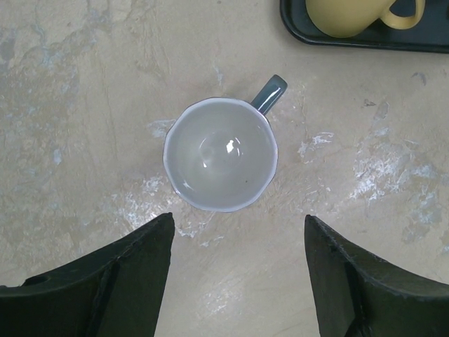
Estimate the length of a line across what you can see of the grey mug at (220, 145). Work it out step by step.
Physical size: about 8.1 cm
Endpoints: (164, 140), (277, 151)
Size in the image = sqrt((277 - 164)^2 + (151 - 140)^2) = 114 px
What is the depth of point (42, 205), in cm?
31.2
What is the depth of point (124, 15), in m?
0.307
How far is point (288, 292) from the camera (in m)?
0.351
